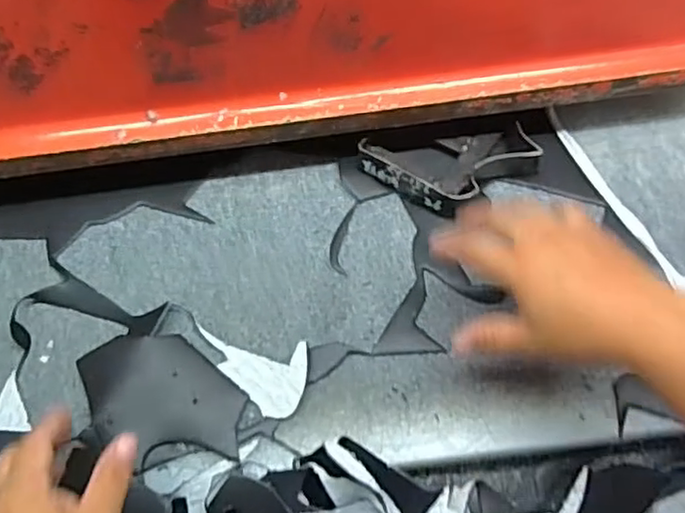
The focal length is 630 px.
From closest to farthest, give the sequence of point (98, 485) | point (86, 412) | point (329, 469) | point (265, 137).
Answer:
point (98, 485) < point (329, 469) < point (86, 412) < point (265, 137)

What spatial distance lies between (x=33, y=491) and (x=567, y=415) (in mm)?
358

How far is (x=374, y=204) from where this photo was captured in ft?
1.799

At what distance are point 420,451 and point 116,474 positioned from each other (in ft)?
0.677

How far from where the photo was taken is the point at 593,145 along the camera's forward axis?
574 mm

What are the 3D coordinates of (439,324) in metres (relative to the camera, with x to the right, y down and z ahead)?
(0.077, 0.054, 0.497)

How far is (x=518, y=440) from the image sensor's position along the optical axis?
45.5 centimetres

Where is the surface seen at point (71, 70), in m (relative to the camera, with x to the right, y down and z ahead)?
(-0.199, -0.136, 0.461)

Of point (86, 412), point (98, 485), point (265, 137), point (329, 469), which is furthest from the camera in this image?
point (265, 137)

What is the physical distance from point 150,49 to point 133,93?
5.0 cm

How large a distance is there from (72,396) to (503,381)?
12.81 inches

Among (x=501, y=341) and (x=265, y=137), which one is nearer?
(x=501, y=341)

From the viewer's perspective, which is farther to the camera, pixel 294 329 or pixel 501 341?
pixel 294 329

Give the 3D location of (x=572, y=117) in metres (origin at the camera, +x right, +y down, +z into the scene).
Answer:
(0.216, -0.130, 0.592)

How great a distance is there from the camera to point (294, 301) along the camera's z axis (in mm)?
511

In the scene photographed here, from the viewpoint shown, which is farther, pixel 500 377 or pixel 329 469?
pixel 500 377

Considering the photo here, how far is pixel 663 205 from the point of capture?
0.544 metres

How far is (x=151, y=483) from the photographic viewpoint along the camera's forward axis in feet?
1.468

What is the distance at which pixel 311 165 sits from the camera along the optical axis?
0.574 m

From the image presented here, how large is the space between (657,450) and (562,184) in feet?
0.749

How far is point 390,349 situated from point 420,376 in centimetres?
3.0

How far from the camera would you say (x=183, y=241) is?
0.539 m

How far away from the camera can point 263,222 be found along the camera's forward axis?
546mm
